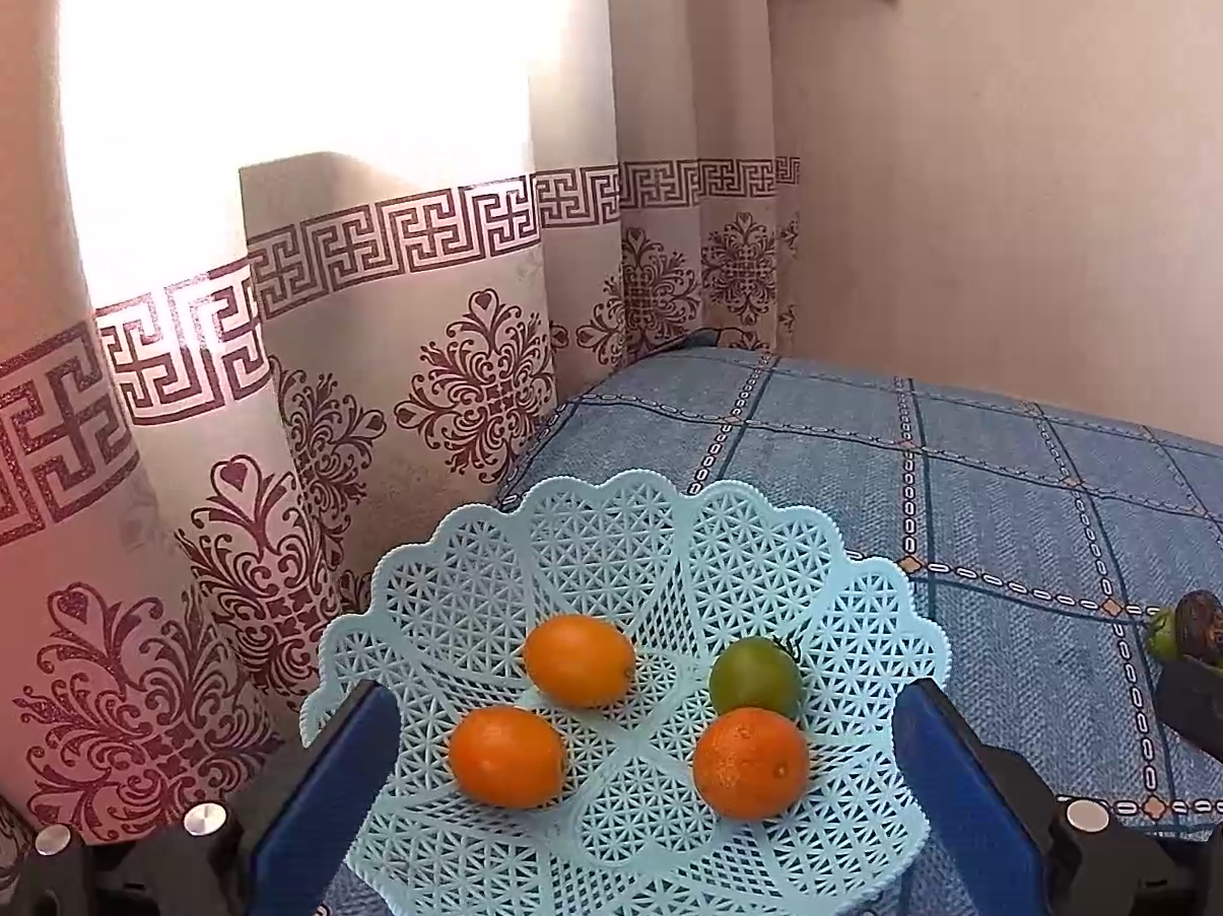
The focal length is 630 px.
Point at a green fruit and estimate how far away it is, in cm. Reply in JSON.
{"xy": [757, 675], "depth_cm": 21.8}
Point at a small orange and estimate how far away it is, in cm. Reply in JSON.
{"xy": [751, 762], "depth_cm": 18.3}
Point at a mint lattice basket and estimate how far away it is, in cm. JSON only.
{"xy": [622, 886], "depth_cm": 17.8}
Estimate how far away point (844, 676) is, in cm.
22.6
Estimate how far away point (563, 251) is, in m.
0.473
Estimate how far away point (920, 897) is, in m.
0.166
